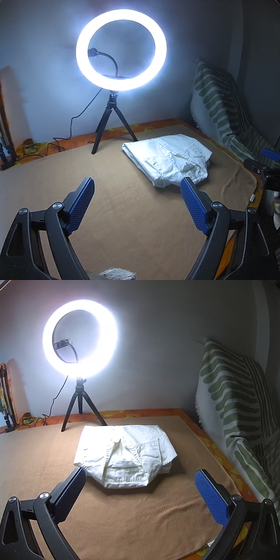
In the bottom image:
The range from the camera to the pale wall seen at (160,344) is 429 millimetres.
A string stretched from the pale wall seen at (160,344) to the green-striped cushion seen at (235,400) would measure 334 millimetres.
The z-distance from the camera to the folded white shirt seen at (126,455) is 314 millimetres.
Looking through the camera, the tan blanket seen at (138,517) is about 214 millimetres away.
A straight line from the tan-blanketed bed seen at (30,463) to the tan blanket seen at (138,517) would be 345 millimetres long.
The straight-line distance between the point at (166,363) and the folded white shirt seen at (126,455) is 369 millimetres.
